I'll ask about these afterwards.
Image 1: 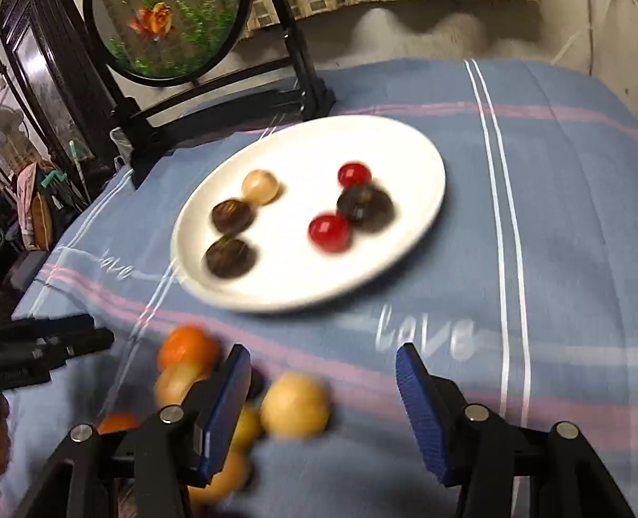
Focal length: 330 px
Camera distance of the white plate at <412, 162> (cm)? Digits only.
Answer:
28.1
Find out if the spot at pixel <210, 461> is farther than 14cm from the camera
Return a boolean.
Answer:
false
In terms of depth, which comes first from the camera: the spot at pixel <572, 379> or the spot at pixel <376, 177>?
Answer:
spot at pixel <572, 379>
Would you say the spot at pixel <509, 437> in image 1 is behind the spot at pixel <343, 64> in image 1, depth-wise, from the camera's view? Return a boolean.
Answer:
false
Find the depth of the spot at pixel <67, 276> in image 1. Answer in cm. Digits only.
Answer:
38.5
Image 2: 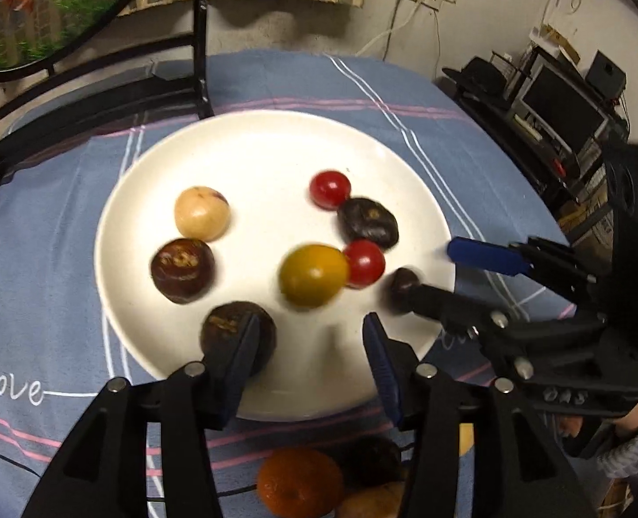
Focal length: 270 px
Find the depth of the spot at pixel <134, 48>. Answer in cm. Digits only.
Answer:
15.7
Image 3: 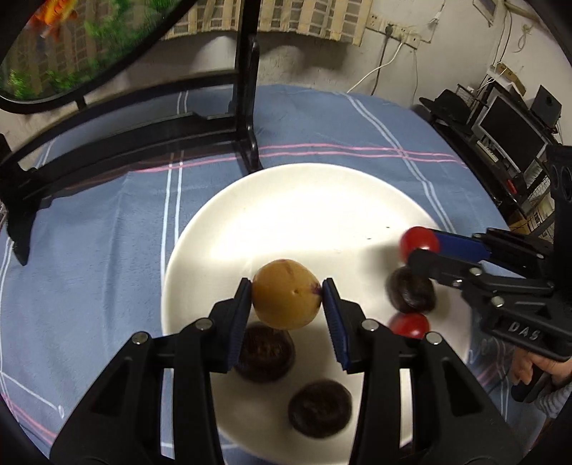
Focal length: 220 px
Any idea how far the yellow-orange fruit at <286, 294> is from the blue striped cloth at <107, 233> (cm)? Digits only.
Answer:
18.7
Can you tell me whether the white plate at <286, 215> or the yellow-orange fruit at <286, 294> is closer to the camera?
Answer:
yellow-orange fruit
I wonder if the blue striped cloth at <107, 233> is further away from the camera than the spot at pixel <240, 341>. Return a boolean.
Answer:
true
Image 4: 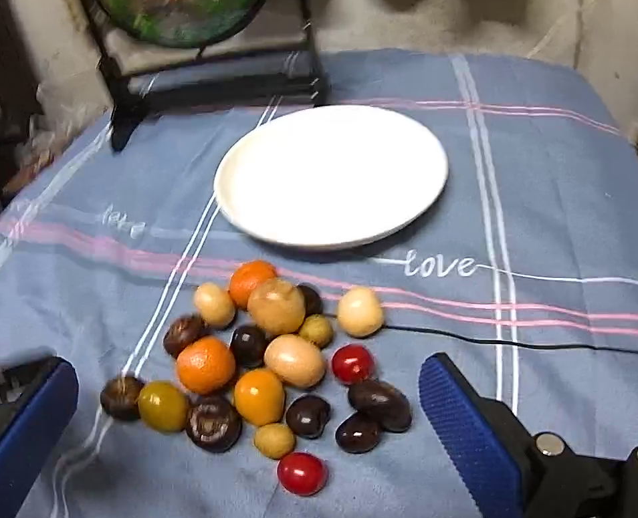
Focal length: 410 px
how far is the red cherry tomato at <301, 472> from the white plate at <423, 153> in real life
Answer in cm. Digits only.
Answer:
35.9
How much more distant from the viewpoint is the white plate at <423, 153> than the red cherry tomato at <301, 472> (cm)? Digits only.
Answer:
21.5
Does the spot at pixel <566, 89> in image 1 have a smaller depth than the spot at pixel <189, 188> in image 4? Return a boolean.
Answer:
true
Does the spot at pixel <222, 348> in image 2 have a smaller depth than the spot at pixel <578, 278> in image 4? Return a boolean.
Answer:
true
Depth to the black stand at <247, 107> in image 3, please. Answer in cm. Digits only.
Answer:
19.3
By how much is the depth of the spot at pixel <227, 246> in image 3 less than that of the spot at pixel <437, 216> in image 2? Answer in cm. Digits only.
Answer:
3.5
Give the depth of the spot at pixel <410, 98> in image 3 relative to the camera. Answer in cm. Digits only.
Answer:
89.3
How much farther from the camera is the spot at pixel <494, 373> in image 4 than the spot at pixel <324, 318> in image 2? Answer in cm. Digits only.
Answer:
11.4
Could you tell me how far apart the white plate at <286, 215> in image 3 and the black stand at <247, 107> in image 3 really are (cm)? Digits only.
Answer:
11.5
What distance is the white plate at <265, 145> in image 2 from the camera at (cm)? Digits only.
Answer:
23.2
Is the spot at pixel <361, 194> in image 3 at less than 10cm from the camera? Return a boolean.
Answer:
false
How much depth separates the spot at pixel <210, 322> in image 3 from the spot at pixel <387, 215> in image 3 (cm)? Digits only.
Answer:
13.5
